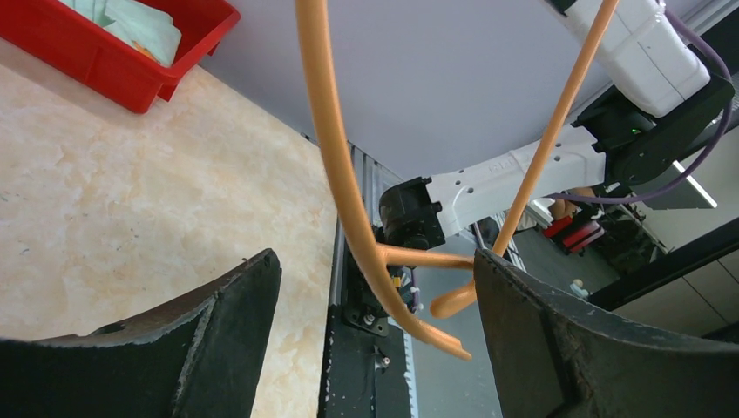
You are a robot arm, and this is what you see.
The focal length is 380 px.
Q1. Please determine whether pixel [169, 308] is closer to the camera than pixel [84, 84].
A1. Yep

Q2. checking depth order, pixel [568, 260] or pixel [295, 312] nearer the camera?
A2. Pixel [295, 312]

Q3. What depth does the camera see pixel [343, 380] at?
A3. Roughly 0.400 metres

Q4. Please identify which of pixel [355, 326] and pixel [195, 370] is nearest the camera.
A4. Pixel [195, 370]

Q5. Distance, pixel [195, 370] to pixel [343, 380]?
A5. Roughly 0.352 metres

